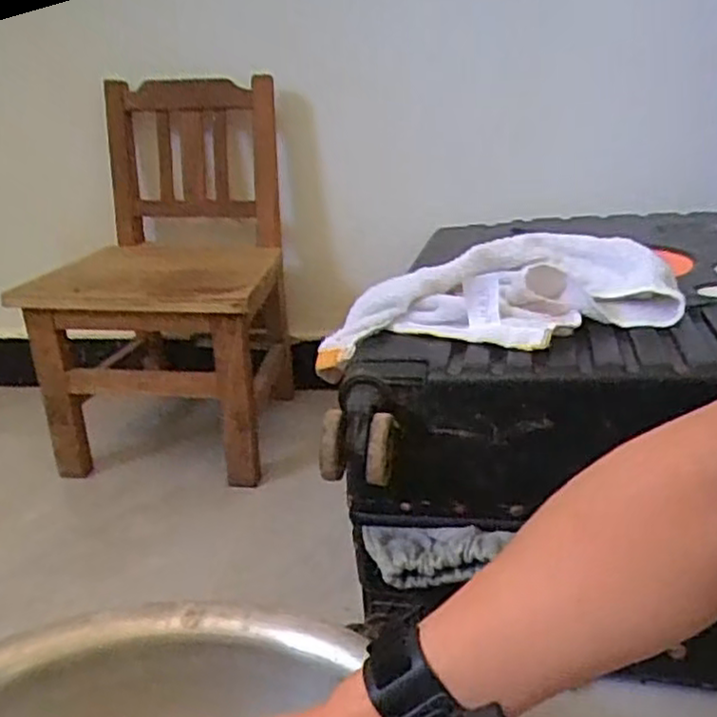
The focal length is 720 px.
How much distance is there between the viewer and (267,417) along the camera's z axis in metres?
1.07

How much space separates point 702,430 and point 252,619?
358 millimetres

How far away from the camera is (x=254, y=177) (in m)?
1.18

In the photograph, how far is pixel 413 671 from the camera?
35.6 centimetres

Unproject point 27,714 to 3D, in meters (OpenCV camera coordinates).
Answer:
(-0.233, 0.251, 0.504)

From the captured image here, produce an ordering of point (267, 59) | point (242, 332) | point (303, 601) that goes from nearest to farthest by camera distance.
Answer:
point (303, 601), point (242, 332), point (267, 59)

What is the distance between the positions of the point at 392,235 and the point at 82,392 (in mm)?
528

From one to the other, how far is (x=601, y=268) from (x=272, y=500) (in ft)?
1.55

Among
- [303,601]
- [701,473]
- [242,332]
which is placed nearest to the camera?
[701,473]

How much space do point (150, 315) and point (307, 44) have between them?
37.8 centimetres

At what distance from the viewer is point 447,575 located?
0.55 meters

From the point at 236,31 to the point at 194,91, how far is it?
0.12 metres

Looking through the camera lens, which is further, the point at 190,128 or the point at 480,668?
the point at 190,128

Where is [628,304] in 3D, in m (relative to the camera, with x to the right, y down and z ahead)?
(0.222, -0.044, 0.595)

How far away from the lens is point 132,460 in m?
1.04

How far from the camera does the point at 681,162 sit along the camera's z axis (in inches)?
35.45

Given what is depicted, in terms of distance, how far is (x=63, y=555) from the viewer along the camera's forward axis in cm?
82.1

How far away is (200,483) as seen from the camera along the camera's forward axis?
947 mm

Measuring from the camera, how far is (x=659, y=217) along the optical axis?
1.00m

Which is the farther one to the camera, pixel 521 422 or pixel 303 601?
pixel 303 601

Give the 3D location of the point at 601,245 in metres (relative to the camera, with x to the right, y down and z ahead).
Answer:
(0.213, -0.099, 0.635)

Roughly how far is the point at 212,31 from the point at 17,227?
0.47 metres

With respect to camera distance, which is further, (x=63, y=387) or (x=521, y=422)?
(x=63, y=387)
